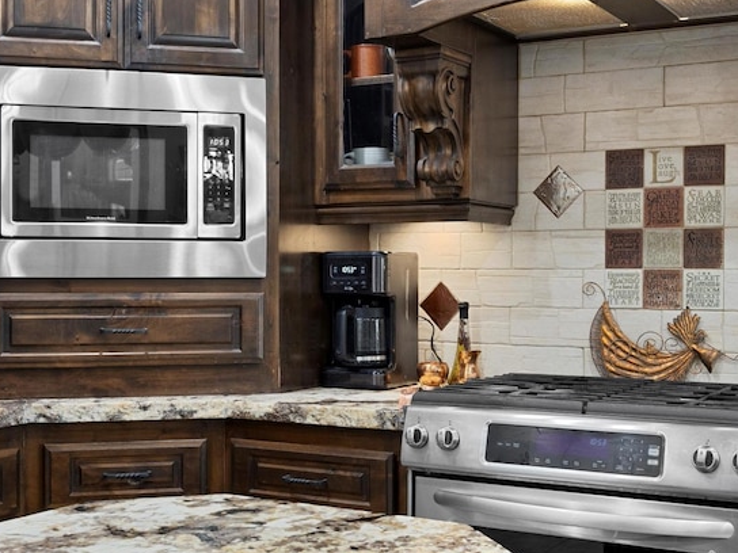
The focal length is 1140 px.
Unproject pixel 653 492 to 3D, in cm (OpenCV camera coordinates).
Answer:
(63, 48, 252)

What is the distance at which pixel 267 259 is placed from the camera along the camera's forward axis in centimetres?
334

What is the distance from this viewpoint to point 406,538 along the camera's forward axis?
1.48 m

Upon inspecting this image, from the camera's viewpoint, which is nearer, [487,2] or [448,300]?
[487,2]

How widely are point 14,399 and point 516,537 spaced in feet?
4.81

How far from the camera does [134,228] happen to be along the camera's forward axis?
3.29m

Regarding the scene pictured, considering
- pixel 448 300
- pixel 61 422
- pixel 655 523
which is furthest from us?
pixel 448 300

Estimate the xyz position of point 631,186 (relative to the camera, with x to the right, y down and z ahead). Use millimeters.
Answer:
(782, -269, 3379)

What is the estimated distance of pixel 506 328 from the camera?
3.57 metres

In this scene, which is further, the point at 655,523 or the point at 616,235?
the point at 616,235

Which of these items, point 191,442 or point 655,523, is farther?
point 191,442

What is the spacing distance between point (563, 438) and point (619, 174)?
1058mm

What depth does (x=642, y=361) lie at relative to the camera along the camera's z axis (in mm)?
3329

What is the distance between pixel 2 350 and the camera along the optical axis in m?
3.20

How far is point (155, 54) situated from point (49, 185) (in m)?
0.48

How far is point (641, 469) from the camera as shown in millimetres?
2533

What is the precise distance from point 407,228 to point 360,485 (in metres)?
1.04

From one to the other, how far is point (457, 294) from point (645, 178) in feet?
2.31

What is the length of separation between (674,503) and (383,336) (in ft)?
3.96

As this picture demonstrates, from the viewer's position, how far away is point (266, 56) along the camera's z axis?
3.35 meters

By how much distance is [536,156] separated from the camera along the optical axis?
3537 mm

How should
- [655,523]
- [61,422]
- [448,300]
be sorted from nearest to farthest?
[655,523], [61,422], [448,300]

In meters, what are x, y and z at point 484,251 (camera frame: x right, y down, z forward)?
(0.37, -0.08, 3.61)
